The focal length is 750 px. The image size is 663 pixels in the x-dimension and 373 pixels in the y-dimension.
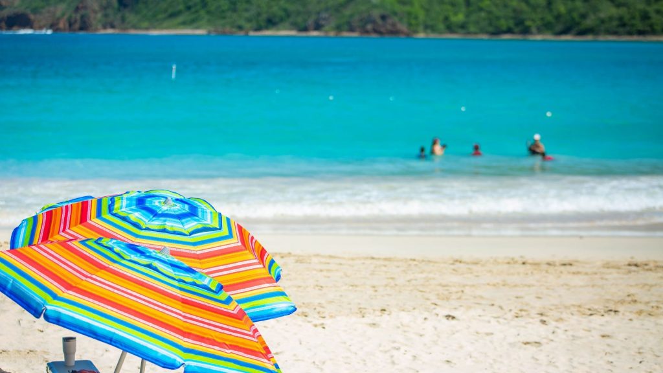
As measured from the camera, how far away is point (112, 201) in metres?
4.75

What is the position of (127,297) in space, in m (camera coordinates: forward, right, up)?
(3.74, -1.02, -0.56)

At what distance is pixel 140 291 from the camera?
12.5 feet

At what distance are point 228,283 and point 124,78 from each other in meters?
40.9

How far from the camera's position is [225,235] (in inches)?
187

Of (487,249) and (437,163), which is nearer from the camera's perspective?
(487,249)

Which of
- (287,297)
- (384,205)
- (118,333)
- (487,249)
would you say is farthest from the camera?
(384,205)

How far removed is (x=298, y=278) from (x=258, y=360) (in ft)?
15.3

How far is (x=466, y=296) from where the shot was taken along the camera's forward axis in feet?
26.5

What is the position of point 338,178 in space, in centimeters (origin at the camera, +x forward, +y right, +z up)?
(1644, 15, 18)

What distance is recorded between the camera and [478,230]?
1160 cm

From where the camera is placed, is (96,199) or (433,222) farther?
(433,222)

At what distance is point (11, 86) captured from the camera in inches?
1436

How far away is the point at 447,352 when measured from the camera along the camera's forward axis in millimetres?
6559

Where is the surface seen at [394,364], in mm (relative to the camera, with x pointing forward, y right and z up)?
(6289, 531, -1500)

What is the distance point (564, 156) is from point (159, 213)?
18183 millimetres

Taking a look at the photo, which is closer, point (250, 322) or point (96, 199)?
point (250, 322)

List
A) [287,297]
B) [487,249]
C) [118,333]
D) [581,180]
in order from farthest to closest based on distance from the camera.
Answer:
[581,180]
[487,249]
[287,297]
[118,333]

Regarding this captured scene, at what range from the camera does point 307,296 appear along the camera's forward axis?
25.6 feet

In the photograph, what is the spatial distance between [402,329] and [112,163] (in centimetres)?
1315

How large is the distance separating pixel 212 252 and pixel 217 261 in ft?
0.21

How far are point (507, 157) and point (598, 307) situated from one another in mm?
13081

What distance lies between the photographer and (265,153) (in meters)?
20.4
